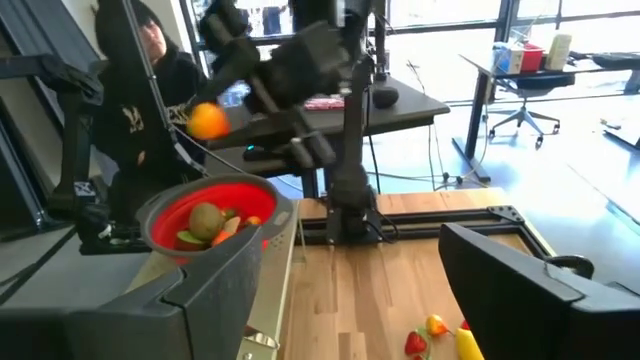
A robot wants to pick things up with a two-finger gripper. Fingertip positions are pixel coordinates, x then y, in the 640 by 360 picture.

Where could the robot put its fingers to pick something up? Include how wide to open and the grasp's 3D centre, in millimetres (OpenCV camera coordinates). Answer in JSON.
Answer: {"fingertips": [[422, 315], [446, 345]], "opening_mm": 60, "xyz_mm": [178, 247, 532]}

